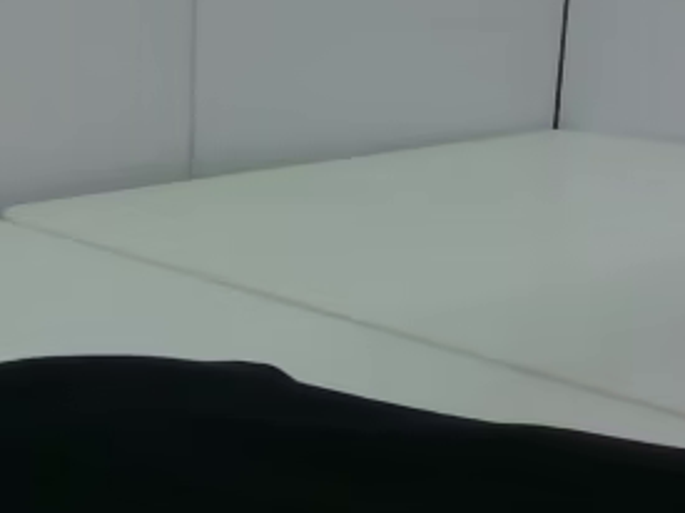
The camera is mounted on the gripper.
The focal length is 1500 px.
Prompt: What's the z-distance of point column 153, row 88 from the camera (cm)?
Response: 102.2 centimeters or so.

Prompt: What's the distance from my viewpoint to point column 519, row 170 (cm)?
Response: About 113.4 centimeters.

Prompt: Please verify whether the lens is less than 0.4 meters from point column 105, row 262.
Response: No.

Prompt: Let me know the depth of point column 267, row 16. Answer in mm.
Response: It's roughly 1080 millimeters from the lens.

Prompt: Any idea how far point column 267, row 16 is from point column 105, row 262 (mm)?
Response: 331 millimeters or so.

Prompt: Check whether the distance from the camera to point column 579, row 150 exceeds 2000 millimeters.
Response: No.

